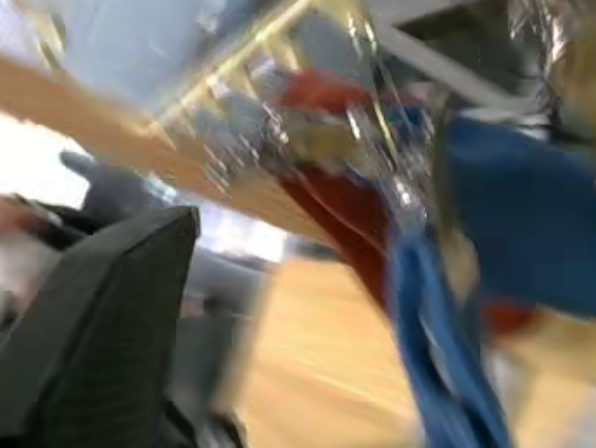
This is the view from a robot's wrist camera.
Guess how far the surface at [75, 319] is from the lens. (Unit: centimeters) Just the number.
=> 7.2
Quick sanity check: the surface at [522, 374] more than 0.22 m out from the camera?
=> Yes.
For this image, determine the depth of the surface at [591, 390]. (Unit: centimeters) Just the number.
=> 36.2
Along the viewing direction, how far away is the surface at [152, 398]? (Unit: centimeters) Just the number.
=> 8.7
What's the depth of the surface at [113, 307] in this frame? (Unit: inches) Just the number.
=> 3.0
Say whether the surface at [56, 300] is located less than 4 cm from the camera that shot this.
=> No.
